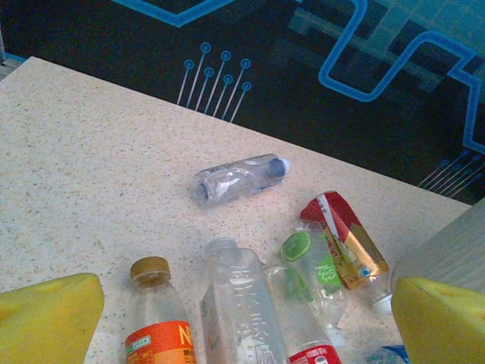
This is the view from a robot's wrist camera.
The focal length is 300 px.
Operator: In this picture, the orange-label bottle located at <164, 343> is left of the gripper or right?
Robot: left
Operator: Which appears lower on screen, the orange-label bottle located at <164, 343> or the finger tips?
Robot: the orange-label bottle located at <164, 343>
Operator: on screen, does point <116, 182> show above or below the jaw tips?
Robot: above
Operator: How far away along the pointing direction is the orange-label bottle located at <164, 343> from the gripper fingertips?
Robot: around 8.8 centimetres
